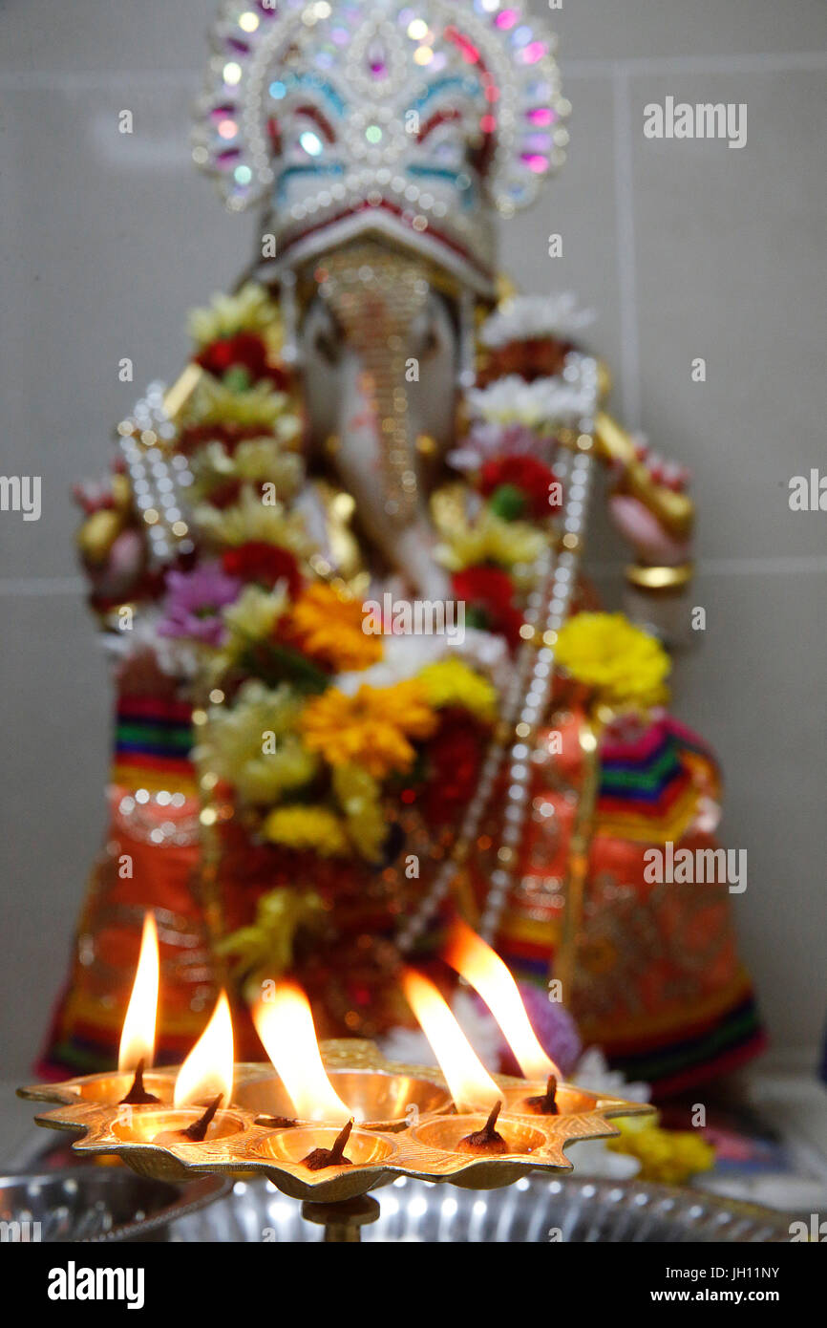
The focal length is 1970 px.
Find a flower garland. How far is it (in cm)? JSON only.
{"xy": [309, 632], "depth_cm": 99.9}
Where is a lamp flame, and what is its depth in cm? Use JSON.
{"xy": [142, 1004], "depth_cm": 56.7}
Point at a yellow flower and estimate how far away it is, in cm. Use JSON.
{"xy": [370, 727], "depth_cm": 97.2}
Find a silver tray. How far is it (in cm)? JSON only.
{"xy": [499, 1212], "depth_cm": 65.5}
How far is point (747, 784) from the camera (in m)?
1.036
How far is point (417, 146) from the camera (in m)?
1.072
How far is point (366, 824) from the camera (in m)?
0.977
